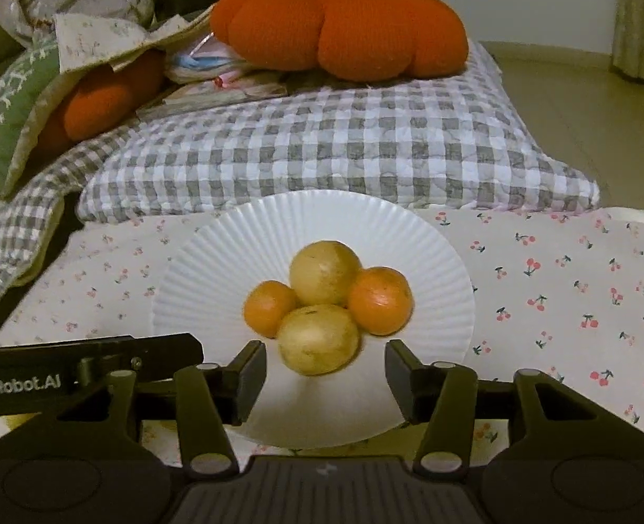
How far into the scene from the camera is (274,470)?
0.055m

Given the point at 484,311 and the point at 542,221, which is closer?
the point at 484,311

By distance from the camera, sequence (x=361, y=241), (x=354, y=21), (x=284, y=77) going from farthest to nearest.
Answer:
1. (x=284, y=77)
2. (x=354, y=21)
3. (x=361, y=241)

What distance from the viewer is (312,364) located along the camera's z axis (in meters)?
0.224

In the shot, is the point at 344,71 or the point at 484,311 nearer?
the point at 484,311

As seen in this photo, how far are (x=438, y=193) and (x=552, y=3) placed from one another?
2.091 m

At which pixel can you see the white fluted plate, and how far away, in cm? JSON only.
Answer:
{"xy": [201, 279], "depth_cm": 29.4}

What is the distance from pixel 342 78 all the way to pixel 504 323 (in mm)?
343

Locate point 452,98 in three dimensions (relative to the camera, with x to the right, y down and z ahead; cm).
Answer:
(14.3, -17.9, 38.6)

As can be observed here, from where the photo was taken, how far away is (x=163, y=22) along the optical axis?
0.792m

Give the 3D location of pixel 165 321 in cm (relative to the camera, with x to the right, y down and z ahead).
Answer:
(-11.1, 4.3, 26.1)

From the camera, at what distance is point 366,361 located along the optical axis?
24.2cm

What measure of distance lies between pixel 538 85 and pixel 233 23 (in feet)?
5.425

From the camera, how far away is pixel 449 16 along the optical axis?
0.434 m

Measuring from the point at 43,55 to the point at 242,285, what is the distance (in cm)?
56.4

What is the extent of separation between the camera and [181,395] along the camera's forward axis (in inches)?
3.18

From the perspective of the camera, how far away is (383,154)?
359 millimetres

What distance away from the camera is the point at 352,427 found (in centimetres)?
19.4
